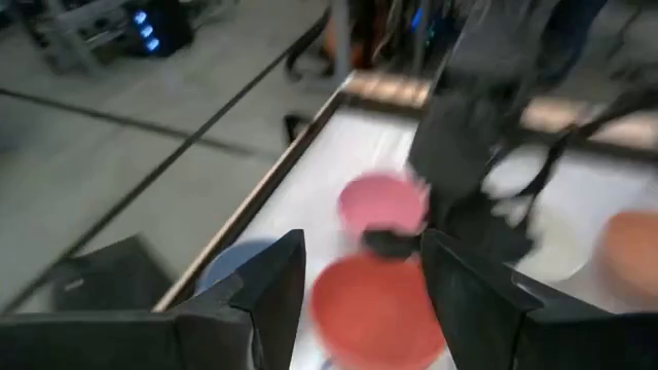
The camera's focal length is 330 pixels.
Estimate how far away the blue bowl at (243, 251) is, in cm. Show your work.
Real size ≈ 11.2 cm
Edges: (197, 284), (258, 239)
Apparent size = √((258 − 197)² + (284 − 239)²) = 76 px
Distance = focal length × real size ÷ apparent size = 330 × 11.2 ÷ 76 = 48.6 cm
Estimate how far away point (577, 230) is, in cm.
58.4
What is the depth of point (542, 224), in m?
0.538
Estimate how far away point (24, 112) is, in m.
3.131
